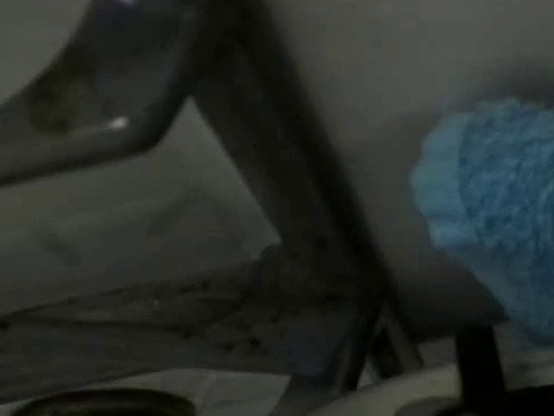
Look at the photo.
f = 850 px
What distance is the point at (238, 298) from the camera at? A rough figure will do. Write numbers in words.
twenty centimetres
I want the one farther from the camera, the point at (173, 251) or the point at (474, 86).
the point at (173, 251)
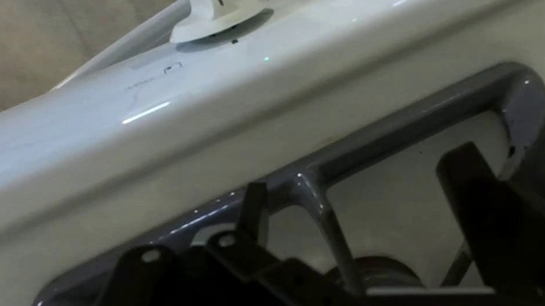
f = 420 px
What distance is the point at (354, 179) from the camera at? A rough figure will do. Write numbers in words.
twenty-two centimetres
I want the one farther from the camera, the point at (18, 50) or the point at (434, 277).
the point at (18, 50)
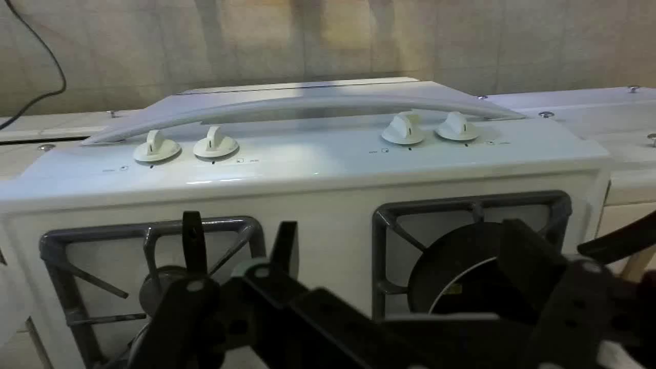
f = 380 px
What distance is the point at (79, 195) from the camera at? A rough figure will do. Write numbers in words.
forty-four centimetres
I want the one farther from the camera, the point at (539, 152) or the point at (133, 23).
the point at (133, 23)
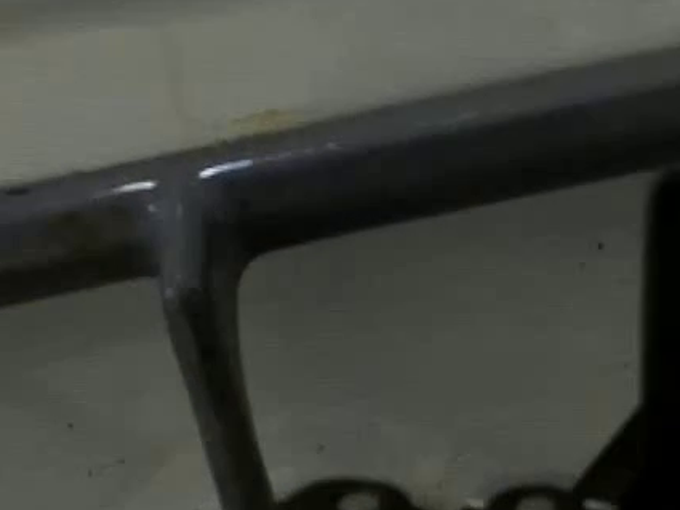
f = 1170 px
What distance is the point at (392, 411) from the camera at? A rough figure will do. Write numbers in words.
twenty-three centimetres
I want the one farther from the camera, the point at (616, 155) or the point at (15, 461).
the point at (15, 461)
